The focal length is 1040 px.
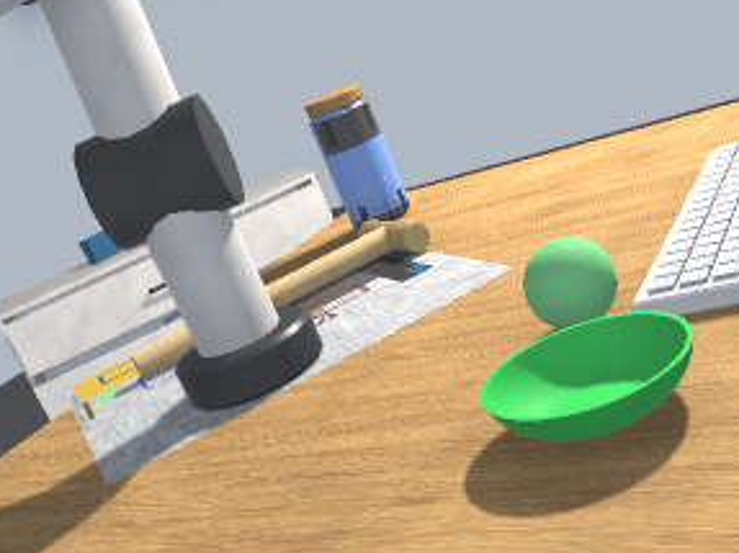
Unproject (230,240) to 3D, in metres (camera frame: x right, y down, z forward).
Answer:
(-0.101, -0.026, 0.763)

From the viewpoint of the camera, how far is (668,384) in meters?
0.467

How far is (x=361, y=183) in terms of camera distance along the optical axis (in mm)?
1127

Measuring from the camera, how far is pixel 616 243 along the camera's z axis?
0.763 metres

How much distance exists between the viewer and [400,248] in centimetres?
98.4

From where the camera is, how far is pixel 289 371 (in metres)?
0.758

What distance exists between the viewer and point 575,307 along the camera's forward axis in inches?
23.87

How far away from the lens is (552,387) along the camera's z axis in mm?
548

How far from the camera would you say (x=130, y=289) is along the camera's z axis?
2525mm

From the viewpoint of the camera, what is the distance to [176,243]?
0.747m

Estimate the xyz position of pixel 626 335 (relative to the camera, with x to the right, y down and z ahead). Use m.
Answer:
(0.136, 0.031, 0.545)
